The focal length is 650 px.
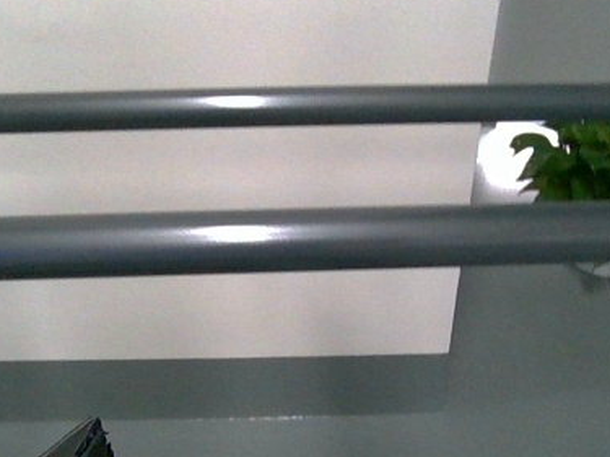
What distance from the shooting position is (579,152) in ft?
3.646

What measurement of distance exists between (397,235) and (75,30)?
0.497 m

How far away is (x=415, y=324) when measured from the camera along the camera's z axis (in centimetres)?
84.2

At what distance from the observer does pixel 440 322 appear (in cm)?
84.2

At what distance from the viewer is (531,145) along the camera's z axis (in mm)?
1184

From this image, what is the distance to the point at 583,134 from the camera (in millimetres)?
1129

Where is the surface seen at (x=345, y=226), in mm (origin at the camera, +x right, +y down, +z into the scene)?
(15, 0, 235)

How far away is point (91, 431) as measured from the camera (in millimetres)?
91

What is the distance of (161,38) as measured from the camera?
630mm

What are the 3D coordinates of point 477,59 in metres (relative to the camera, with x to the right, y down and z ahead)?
(0.171, -0.167, 0.655)

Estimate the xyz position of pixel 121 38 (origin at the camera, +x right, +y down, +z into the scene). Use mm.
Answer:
(-174, -179, 628)

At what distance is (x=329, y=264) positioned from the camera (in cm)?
24.0

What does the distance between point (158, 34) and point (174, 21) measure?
0.020m

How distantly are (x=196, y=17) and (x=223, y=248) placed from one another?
44.5 centimetres

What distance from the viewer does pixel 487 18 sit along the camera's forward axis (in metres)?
0.635
